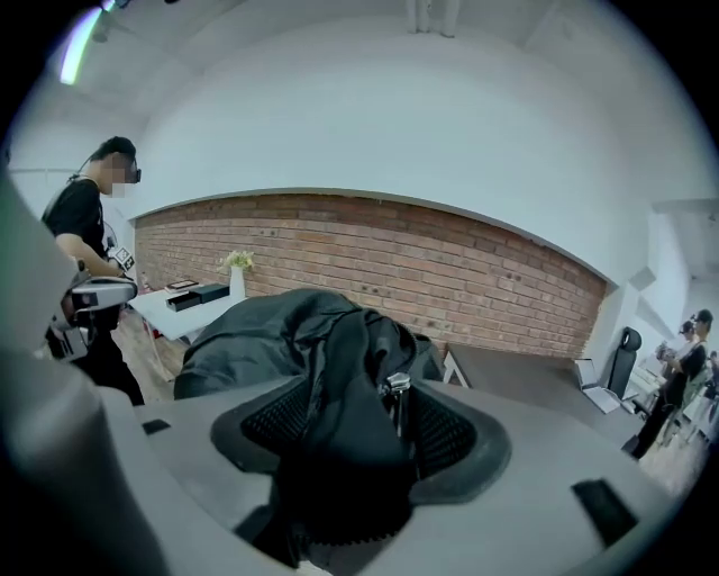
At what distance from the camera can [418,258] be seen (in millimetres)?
820

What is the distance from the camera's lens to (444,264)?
2.637 ft

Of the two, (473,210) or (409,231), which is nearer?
(473,210)

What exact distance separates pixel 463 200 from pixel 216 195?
1419mm

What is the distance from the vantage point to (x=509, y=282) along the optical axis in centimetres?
75.2

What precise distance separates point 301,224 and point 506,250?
3.687 ft

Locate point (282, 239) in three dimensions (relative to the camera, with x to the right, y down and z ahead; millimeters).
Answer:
(-452, -316, 923)

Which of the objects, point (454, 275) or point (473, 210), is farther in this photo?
point (454, 275)

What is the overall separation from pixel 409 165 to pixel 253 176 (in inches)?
32.77

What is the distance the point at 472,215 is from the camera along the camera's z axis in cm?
65.2

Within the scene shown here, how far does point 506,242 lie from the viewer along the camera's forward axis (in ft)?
2.340

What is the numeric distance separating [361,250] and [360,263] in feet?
0.231

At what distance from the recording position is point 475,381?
0.587m

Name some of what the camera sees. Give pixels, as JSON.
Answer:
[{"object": "black jacket", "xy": [282, 339]}]

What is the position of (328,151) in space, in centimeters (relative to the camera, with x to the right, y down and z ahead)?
(-14.8, -67.8, 66.8)

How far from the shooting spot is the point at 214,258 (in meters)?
1.049

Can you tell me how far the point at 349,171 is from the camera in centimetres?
67.9
